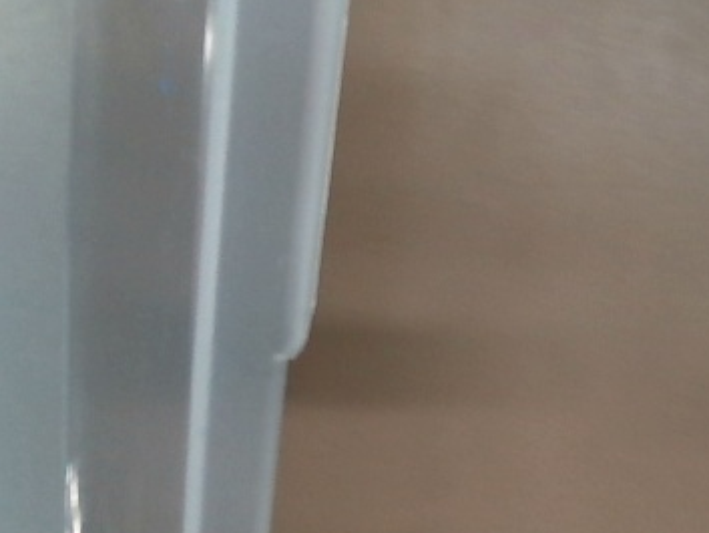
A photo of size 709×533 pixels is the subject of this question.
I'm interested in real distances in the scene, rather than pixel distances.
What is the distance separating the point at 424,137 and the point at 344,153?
0.096 feet

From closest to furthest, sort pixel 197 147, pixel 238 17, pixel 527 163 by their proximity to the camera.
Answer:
pixel 238 17 < pixel 197 147 < pixel 527 163

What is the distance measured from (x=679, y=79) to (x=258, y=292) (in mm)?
174

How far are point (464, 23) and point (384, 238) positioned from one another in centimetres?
8.0

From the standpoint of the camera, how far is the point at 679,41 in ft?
0.877

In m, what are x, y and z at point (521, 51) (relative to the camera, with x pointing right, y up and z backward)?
(0.058, 0.074, -0.273)

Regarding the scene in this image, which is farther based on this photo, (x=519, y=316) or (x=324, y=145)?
(x=519, y=316)

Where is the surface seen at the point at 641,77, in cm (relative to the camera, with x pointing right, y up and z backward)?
(10.2, 6.7, -27.1)

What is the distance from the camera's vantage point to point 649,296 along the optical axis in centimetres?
28.7

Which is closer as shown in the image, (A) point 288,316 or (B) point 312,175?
(A) point 288,316

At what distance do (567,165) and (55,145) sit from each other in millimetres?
170

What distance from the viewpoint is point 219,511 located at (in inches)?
7.33

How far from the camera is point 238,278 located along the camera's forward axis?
19.1 centimetres

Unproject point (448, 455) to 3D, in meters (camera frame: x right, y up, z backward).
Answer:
(0.038, -0.076, -0.308)

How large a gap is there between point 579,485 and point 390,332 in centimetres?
10.2

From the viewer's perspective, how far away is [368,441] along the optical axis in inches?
12.17

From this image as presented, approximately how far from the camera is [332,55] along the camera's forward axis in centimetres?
27.1

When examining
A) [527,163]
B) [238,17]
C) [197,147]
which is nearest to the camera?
[238,17]

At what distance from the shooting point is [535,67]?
27.3 centimetres

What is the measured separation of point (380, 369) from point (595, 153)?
0.374 feet

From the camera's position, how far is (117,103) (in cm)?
25.6

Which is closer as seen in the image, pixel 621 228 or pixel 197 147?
pixel 197 147

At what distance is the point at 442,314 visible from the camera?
0.969ft
